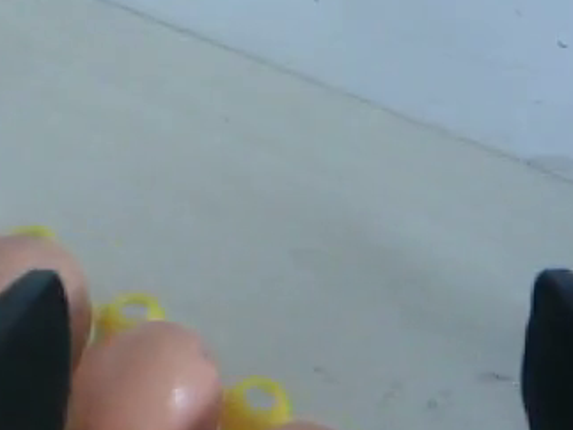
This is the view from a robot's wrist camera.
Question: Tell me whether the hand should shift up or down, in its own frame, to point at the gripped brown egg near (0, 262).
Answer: Down.

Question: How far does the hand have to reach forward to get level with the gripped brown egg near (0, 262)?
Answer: 126 millimetres.

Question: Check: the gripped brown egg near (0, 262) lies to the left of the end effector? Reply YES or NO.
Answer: YES.

